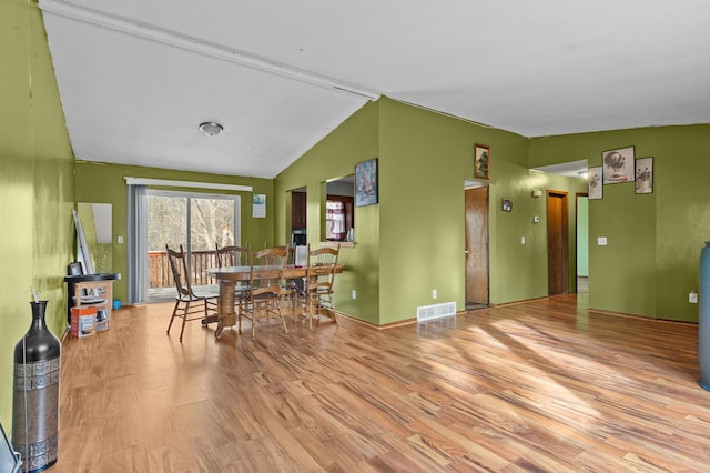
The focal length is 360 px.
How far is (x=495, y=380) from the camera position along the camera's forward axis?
2.84 meters

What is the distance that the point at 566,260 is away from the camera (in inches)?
283

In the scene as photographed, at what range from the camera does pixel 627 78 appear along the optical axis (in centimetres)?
362

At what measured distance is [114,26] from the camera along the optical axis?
2.95 metres

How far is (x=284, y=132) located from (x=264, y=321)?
2.78m

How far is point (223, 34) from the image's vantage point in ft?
10.4

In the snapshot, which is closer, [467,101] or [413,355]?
[413,355]

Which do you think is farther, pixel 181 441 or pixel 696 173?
pixel 696 173

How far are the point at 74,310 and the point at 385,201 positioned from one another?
12.7 ft

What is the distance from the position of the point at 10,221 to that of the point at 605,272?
21.6ft

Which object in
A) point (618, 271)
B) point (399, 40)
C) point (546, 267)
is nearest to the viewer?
point (399, 40)

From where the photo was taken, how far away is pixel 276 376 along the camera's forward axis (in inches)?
115

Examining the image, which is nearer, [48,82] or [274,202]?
[48,82]

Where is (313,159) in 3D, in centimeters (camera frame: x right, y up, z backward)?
(-69, 129, -610)

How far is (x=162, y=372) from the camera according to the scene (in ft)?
9.98

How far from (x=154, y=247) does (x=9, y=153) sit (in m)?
5.38

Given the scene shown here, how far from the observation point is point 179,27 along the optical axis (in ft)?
9.99

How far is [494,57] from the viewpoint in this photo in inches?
133

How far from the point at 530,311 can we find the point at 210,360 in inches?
178

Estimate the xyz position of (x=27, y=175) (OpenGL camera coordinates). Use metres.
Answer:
(-2.05, 0.38, -2.28)

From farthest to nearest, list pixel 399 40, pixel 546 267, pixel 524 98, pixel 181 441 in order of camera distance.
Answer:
pixel 546 267 > pixel 524 98 > pixel 399 40 > pixel 181 441

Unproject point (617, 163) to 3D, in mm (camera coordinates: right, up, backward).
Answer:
(3827, 1060, -5324)

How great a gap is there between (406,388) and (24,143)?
2975mm
